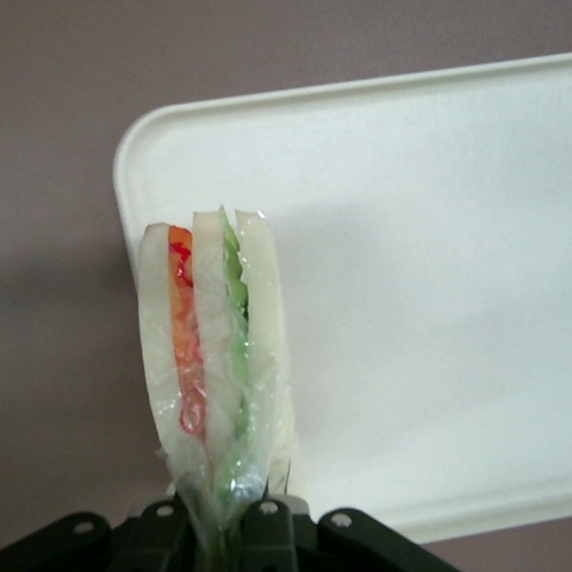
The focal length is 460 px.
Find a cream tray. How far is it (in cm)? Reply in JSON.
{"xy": [478, 297], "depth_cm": 26.2}
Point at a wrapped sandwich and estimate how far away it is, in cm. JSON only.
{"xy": [215, 359], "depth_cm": 13.1}
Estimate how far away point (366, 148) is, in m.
0.240
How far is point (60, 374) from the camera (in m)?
0.252
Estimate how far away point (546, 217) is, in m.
0.257
